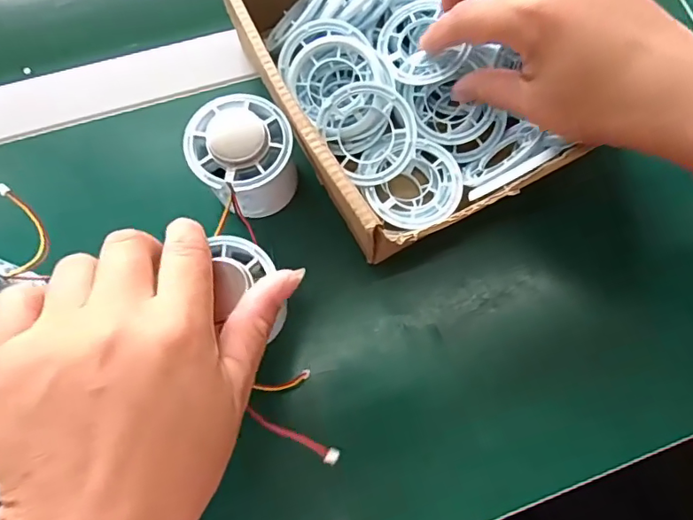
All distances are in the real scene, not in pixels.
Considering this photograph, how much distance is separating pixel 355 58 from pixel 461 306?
16.1cm

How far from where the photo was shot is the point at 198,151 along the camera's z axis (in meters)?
0.269

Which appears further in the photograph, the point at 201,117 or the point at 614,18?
the point at 201,117

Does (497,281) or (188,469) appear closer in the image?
(188,469)

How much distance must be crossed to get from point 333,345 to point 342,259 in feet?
0.171

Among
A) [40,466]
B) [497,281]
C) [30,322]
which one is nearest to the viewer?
[40,466]

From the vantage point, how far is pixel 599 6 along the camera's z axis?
0.661 ft

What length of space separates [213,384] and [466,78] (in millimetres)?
209

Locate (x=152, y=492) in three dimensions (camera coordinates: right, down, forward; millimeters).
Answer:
(-65, 78, 179)

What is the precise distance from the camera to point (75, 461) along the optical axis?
0.173m

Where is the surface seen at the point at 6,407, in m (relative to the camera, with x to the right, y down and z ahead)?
(-0.114, 0.049, 0.180)

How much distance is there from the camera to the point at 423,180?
30.8cm

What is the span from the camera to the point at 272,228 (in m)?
0.304

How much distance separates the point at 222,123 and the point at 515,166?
159 millimetres

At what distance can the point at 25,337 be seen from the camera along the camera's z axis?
19.0 cm

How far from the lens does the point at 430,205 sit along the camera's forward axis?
289mm

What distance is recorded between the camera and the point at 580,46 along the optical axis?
0.205 metres

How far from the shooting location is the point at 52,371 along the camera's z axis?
0.592ft

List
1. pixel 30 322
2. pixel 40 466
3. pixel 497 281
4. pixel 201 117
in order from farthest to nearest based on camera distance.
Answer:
pixel 497 281 → pixel 201 117 → pixel 30 322 → pixel 40 466

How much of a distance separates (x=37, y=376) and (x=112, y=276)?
0.140 feet

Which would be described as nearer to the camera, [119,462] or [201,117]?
[119,462]

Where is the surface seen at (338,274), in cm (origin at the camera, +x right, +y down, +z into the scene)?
(-0.4, 0.7, 30.3)

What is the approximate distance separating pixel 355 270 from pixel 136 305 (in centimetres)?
13.7
